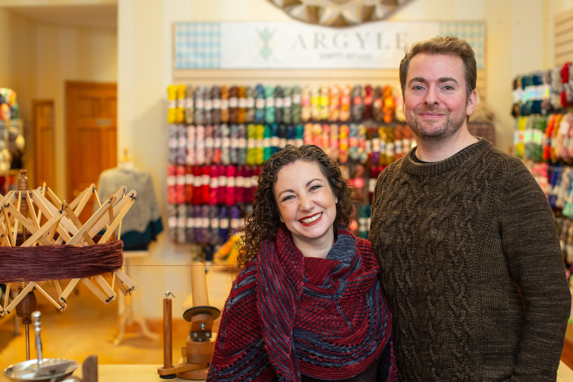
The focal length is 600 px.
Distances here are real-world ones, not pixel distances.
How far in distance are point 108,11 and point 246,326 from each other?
5.87 m

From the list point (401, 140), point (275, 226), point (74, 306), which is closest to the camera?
point (275, 226)

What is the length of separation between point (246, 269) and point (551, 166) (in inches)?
134

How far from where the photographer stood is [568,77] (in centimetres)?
397

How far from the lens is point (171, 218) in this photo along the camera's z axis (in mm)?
5145

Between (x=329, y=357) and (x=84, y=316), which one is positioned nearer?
(x=329, y=357)

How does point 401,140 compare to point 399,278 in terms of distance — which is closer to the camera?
point 399,278

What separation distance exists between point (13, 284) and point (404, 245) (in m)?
1.09

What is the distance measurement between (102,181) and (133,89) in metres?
0.91

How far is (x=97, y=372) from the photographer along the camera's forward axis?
3.84 feet

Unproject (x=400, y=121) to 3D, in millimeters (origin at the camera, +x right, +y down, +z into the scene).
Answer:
(959, -585, 5028)

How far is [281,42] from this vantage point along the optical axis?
5218 mm

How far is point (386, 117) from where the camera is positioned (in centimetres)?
492

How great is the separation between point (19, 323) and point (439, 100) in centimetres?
491

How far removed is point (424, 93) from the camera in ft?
5.53

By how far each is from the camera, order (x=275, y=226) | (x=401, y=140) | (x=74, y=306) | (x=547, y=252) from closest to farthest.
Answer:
1. (x=547, y=252)
2. (x=275, y=226)
3. (x=401, y=140)
4. (x=74, y=306)

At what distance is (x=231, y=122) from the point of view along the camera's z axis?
5.07 meters

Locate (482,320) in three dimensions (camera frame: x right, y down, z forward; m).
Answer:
(0.53, 0.35, 1.61)

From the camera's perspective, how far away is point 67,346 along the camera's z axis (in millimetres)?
4694

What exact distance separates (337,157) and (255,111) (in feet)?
2.55

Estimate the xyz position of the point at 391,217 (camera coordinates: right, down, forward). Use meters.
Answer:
(0.32, 0.08, 1.80)

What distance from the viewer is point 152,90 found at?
536 cm

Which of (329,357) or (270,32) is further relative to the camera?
(270,32)
